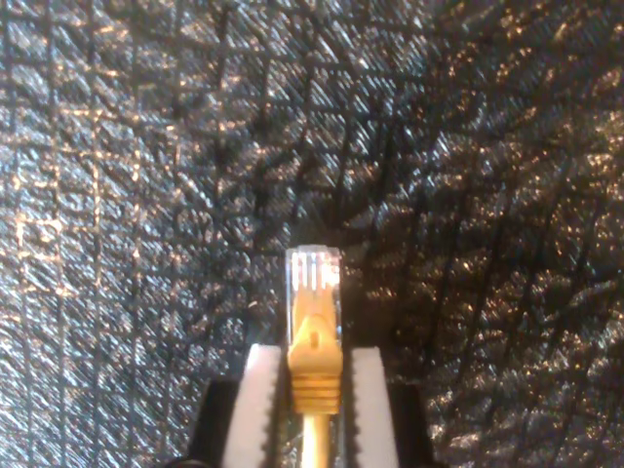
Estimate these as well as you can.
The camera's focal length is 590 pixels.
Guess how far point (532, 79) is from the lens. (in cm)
11.4

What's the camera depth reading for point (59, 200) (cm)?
13.3

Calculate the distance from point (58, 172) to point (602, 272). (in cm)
11.9

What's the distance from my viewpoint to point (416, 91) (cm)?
11.7

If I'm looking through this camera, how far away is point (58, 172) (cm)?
13.1

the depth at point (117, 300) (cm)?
14.2

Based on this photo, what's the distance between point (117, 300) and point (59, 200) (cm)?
2.7

